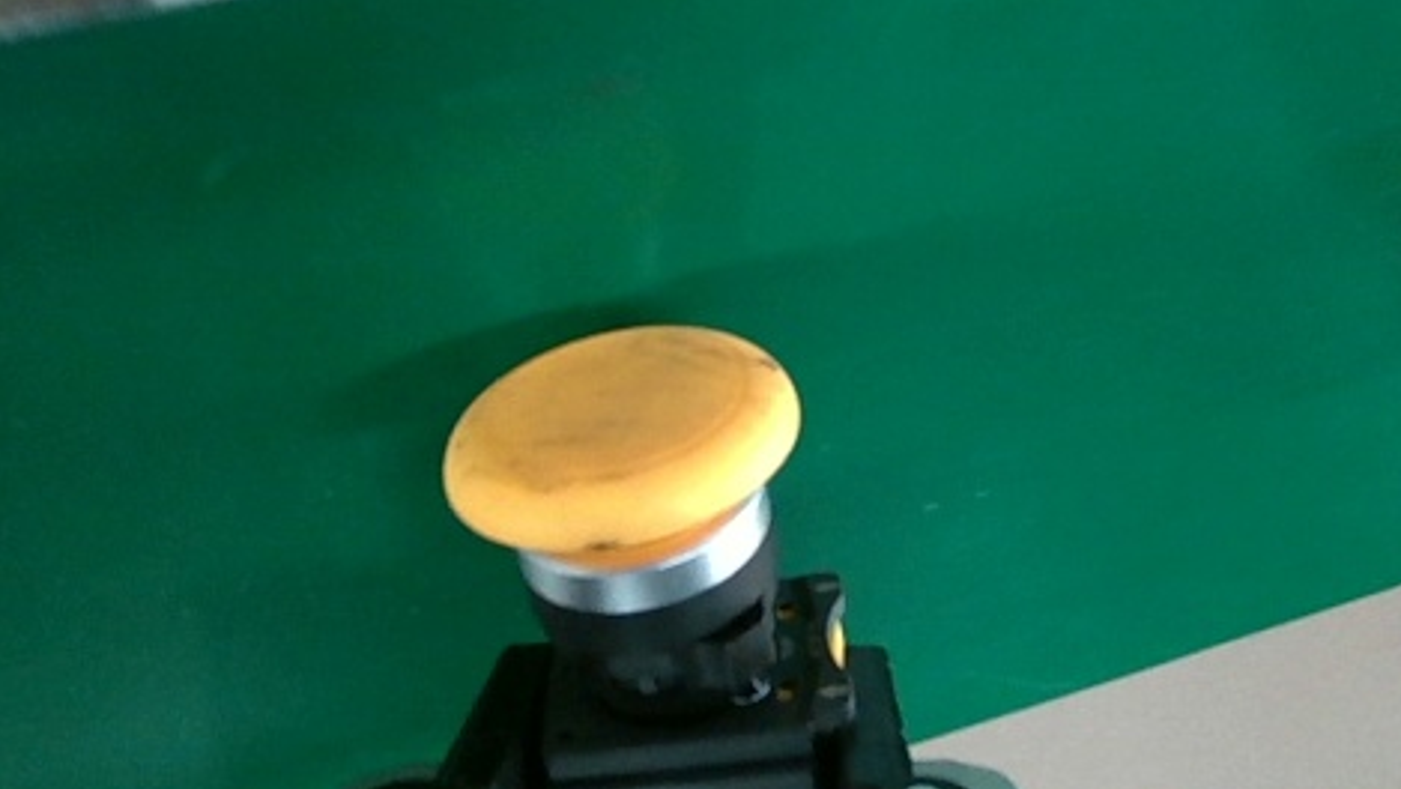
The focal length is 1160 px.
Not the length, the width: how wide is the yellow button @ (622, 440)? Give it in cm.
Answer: 4.0cm
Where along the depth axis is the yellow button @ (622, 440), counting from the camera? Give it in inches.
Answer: 5.1in
